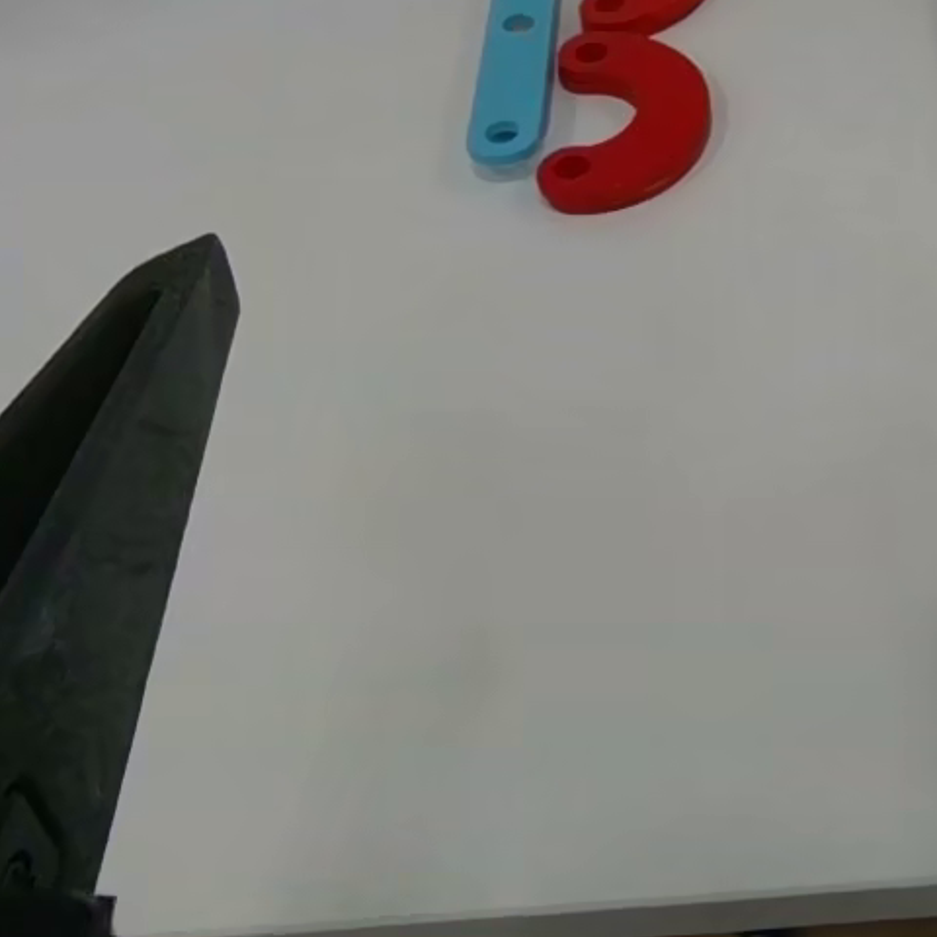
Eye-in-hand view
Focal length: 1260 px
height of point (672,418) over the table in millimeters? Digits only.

0

